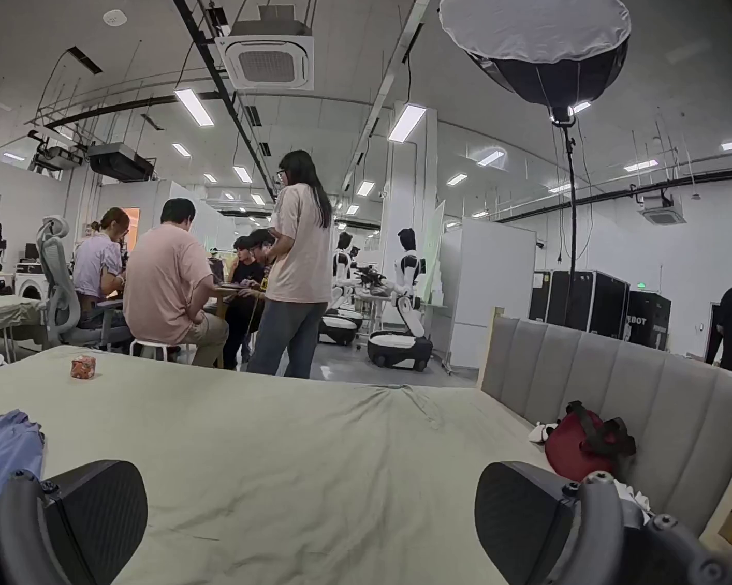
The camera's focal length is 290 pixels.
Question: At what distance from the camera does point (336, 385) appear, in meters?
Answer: 0.974 m, roughly.

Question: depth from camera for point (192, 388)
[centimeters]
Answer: 73.8 cm.

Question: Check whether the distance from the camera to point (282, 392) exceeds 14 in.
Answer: Yep.

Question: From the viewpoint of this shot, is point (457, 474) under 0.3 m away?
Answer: Nope.

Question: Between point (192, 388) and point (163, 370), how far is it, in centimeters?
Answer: They're about 19.1 cm apart.

